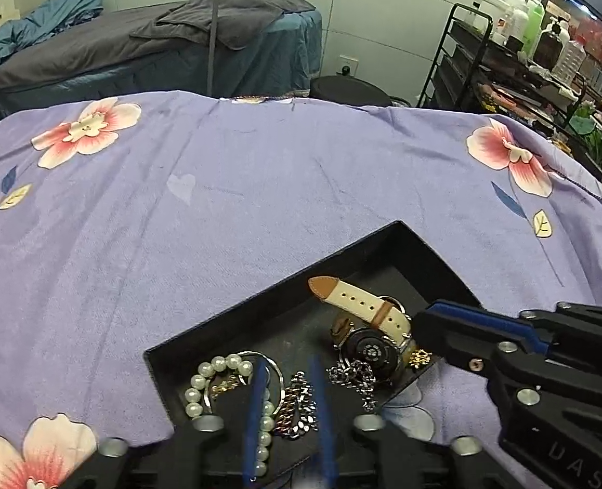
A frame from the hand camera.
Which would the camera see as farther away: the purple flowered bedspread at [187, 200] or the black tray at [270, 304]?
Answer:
the purple flowered bedspread
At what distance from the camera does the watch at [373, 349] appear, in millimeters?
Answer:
195 mm
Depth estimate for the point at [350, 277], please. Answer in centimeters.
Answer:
23.9 cm
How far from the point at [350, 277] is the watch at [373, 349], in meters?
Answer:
0.062 m
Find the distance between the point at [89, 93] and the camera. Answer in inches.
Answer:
30.8 in
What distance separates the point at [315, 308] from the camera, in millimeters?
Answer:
222 mm
